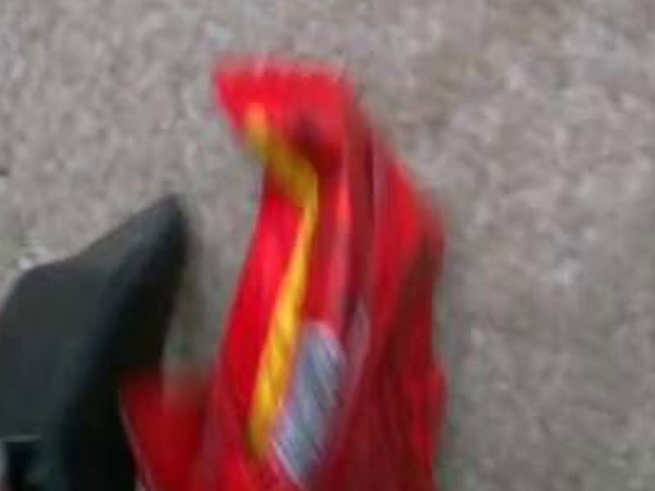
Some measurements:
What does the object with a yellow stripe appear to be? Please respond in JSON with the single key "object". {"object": "crumpled wrapper or packet"}
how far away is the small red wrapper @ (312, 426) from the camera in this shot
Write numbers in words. one hundred one millimetres
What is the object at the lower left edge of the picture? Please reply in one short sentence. It is a dark, tapered gripper finger.
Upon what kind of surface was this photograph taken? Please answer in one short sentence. The surface is a speckled grey-beige one that resembles carpet.
